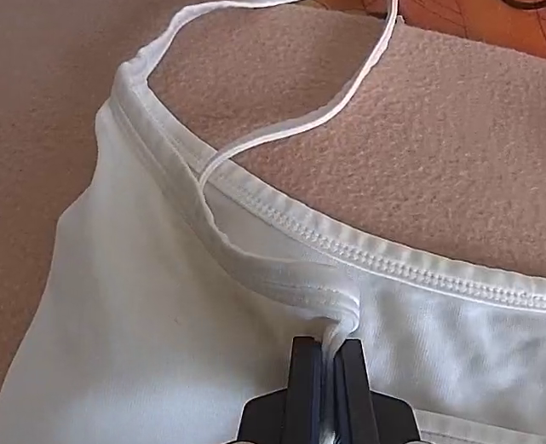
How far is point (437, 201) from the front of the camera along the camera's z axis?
0.149 meters

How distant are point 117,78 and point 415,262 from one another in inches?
4.35

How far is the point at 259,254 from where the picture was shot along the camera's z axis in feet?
0.472

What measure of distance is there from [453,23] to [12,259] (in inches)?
7.23

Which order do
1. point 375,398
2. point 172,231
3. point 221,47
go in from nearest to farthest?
point 375,398 → point 172,231 → point 221,47

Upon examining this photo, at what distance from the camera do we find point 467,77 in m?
0.171

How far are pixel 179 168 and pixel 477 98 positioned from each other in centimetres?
10.2

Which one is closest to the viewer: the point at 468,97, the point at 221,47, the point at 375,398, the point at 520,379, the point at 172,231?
the point at 375,398

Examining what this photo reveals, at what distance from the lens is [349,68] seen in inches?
6.95

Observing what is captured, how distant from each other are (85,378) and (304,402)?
0.207 ft

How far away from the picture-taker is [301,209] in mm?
148

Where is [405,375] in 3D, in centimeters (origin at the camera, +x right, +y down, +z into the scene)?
(3.3, 3.9, 12.5)

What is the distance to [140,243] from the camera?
14.0cm

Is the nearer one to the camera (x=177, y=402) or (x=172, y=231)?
(x=177, y=402)

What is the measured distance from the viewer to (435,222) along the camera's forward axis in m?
0.146

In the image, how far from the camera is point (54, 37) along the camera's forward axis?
0.676 feet

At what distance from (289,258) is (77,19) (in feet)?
0.498

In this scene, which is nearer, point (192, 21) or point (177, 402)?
point (177, 402)

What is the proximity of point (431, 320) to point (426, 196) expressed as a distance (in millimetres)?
39

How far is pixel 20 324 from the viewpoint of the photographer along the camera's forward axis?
0.473 ft

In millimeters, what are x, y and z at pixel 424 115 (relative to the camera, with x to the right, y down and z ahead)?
(49, -35, 165)

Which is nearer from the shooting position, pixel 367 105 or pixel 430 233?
pixel 430 233

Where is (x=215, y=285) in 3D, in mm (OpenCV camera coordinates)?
(-15, 16, 134)
